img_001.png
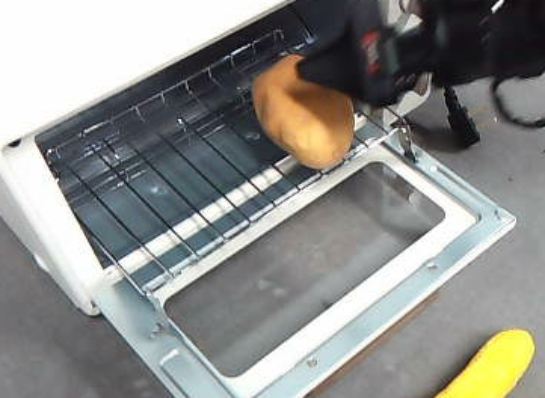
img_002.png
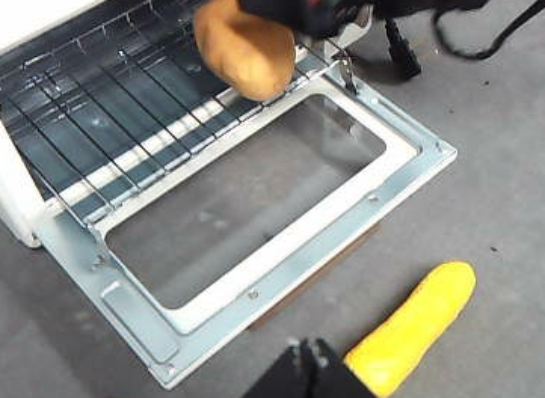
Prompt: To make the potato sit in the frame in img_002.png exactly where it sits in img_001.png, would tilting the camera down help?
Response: no

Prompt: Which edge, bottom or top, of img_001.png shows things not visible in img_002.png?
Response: top

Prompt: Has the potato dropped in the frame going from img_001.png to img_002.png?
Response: no

